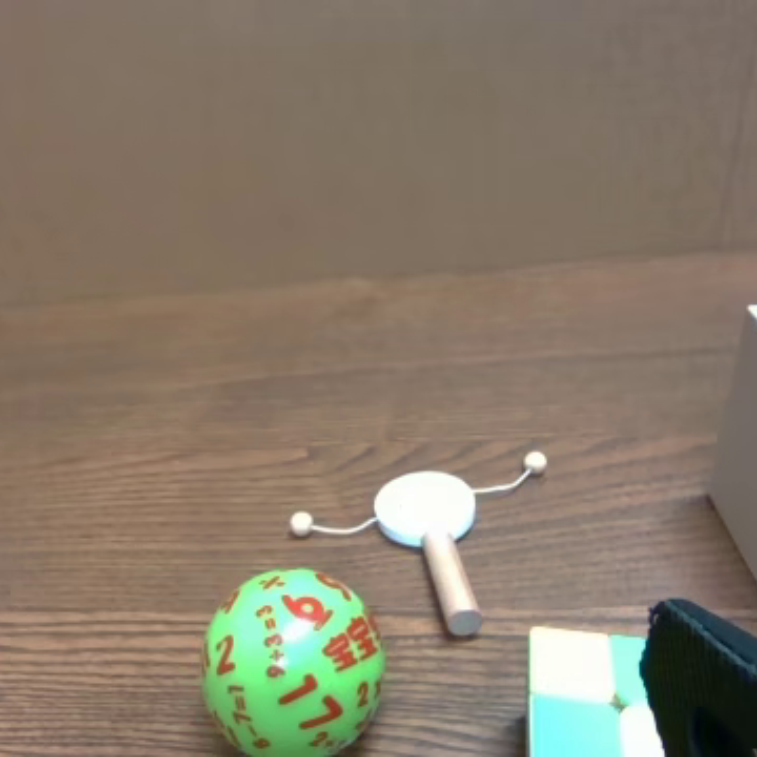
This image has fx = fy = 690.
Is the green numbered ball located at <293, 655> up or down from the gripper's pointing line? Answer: down
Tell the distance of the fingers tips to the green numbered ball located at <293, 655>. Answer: 13.3 cm
